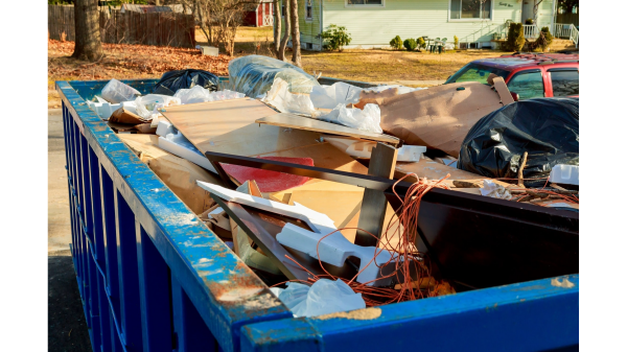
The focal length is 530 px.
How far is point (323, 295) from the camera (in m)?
1.460
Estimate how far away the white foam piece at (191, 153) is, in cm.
313.8
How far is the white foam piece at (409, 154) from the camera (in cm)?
321.8
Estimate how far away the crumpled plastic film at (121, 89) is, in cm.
507.0
